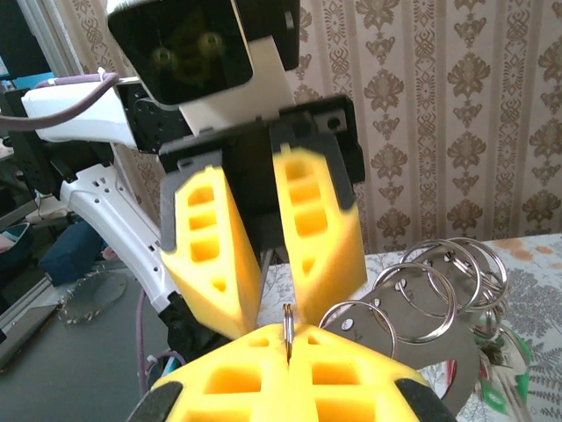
* **distance from camera to point (x=196, y=301) (centimetres):** 10.9
* **distance camera to point (x=331, y=366) (centimetres):** 7.1
* **point (x=258, y=175) camera range (centimetres):** 16.1
* **point (x=435, y=208) observed depth (centimetres):** 69.5
